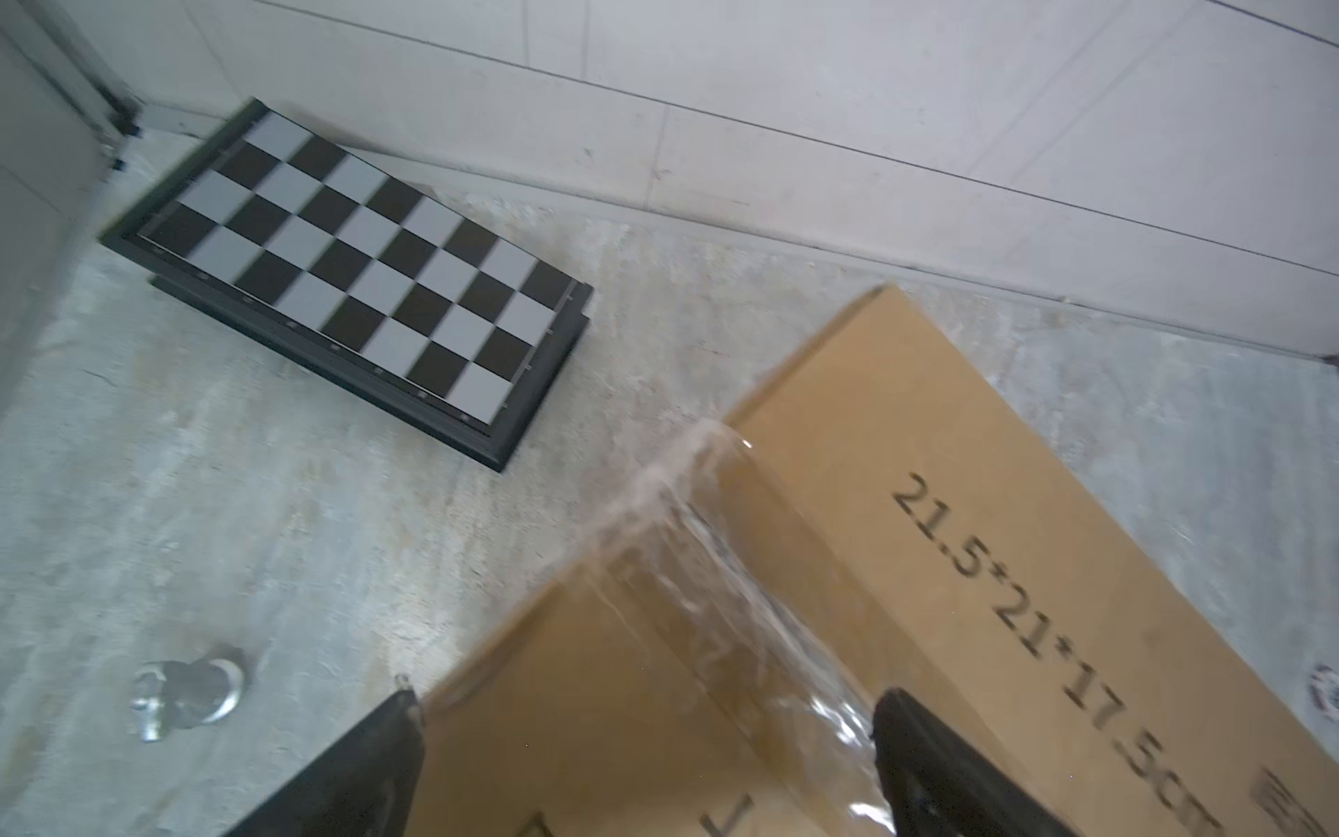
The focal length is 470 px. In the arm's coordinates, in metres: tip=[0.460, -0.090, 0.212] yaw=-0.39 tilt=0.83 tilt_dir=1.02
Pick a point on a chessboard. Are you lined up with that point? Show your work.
Chessboard: pixel (276, 234)
Spot straight below the gripper: (583, 659)
Error right in the picture ~ -0.195 m
Error up in the picture ~ 0.226 m
Picture right, in the arm's axes = (cos(yaw), sin(yaw)) = (cos(-0.39), sin(-0.39)) = (0.925, -0.380)
Picture up, in the arm's axes = (-sin(yaw), cos(yaw)) = (0.380, 0.925)
Move = error right * picture right + error up * picture up = -0.195 * (0.925, -0.380) + 0.226 * (0.380, 0.925) = (-0.094, 0.283) m
Target = tip + move = (0.460, -0.090) + (-0.094, 0.283) = (0.366, 0.193) m
Length of the move = sqrt((-0.094)**2 + 0.283**2) = 0.298 m
Lined up (within 0.02 m)? 0.298 >= 0.02, so no
